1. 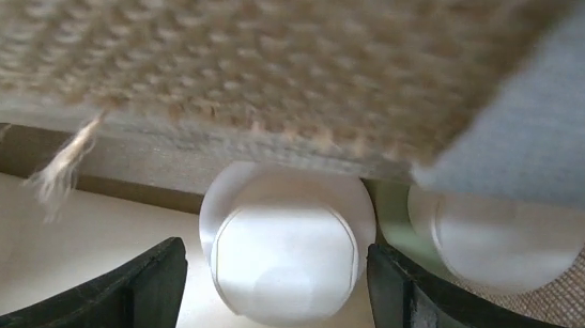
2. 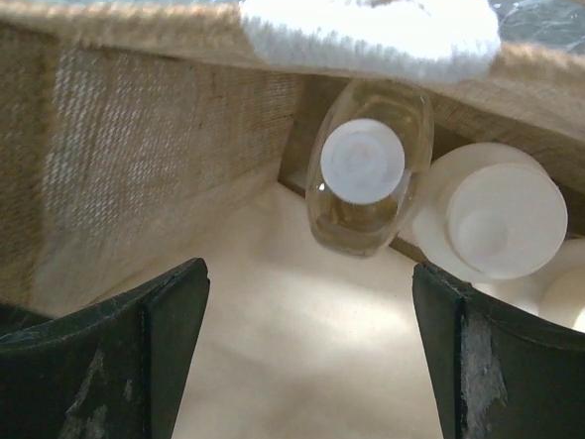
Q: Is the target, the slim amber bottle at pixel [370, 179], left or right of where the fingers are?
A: It's right for the slim amber bottle at pixel [370, 179].
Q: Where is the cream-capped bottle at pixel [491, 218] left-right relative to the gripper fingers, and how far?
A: Approximately 6.9 cm to the right.
